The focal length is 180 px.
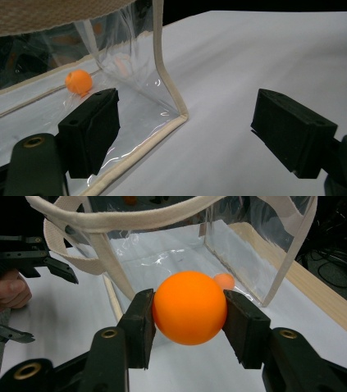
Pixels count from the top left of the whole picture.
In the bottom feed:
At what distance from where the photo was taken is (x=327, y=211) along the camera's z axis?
1351 millimetres

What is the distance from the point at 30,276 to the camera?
226 mm

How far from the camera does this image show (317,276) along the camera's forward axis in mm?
1314

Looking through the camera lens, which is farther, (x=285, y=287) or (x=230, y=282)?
(x=285, y=287)

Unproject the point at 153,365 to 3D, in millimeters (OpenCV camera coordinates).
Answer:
(-27, 98, 243)

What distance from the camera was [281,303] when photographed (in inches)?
12.74

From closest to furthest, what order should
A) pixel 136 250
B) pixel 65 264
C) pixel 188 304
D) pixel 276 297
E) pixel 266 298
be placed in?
pixel 188 304, pixel 65 264, pixel 266 298, pixel 276 297, pixel 136 250

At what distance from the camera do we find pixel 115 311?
0.950ft

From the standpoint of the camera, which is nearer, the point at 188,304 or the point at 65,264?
the point at 188,304

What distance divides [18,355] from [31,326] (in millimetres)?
46

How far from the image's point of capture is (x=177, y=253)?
0.40 metres

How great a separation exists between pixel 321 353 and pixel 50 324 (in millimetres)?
416

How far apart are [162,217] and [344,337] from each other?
1.153 feet

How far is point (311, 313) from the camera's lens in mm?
312

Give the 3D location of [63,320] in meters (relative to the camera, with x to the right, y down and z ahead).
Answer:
(-0.175, 0.042, 0.281)

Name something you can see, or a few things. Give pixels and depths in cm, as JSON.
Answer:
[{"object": "held ball", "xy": [225, 281], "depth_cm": 30.5}]

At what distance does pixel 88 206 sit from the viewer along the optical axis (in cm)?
23.9

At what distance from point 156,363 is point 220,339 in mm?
103
